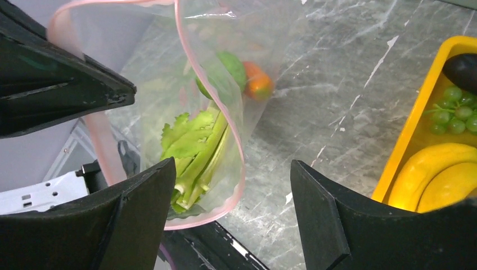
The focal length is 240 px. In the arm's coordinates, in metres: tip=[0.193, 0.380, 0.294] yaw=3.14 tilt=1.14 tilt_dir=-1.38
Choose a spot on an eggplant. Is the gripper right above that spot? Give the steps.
Eggplant: pixel (459, 70)
Where the gripper would land: (305, 181)
Offset right in the image ≈ 0.207 m
Offset up in the image ≈ 0.131 m
Image right, in the arm's axes = (cos(yaw), sin(yaw)) = (cos(3.14), sin(3.14)) = (-1.000, 0.002)
Image up, in the arm's axes = (-sin(yaw), cos(yaw)) = (-0.002, -1.000)
Move = offset right × image right + offset up × image up = 0.207 × (-1.000, 0.002) + 0.131 × (-0.002, -1.000) = (-0.207, -0.131) m
Target = tip + move = (0.193, 0.380) + (-0.207, -0.131) = (-0.014, 0.249) m
Length of the move = √((-0.207)² + (-0.131)²) = 0.245 m
Lined up (within 0.02 m)? 0.245 ≥ 0.02, so no
